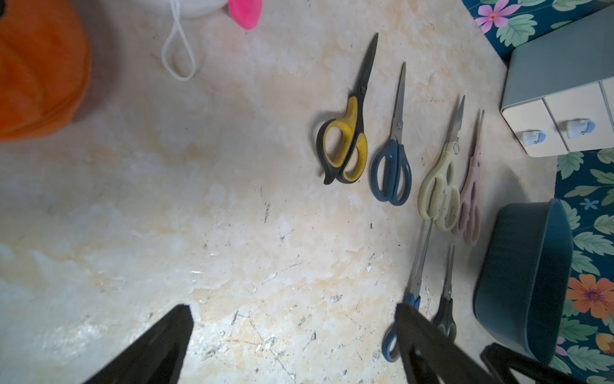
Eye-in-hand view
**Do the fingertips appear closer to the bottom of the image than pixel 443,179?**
yes

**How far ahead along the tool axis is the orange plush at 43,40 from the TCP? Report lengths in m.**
about 0.050 m

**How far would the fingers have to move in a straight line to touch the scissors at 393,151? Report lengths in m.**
about 0.216 m

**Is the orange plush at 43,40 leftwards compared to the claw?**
yes

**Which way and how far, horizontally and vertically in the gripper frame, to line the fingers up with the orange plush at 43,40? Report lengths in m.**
left: 0.111 m, up: 0.102 m

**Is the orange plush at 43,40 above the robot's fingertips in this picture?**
yes

